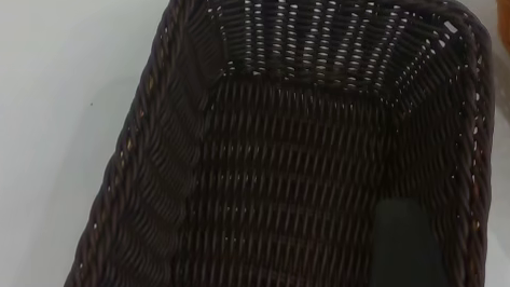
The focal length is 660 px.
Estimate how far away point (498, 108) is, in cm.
51.7
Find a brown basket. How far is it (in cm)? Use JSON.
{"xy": [307, 93], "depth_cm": 49.6}
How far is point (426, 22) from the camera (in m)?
0.44
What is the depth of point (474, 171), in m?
0.38
